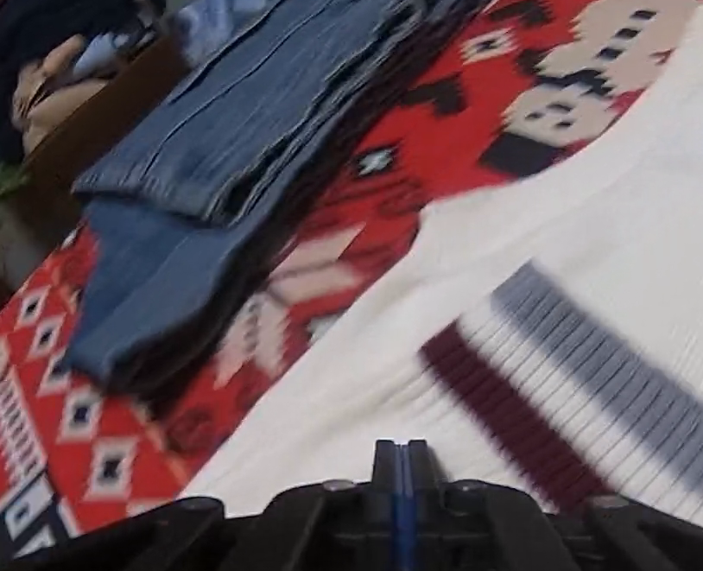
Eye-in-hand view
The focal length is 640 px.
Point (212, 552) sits 8.1 centimetres from the camera.
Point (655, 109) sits 21.1 centimetres from the camera.
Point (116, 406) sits 26.9 centimetres from the camera.
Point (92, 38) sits 120.6 centimetres from the camera.
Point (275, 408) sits 21.0 centimetres from the camera.
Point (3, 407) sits 31.9 centimetres from the camera.
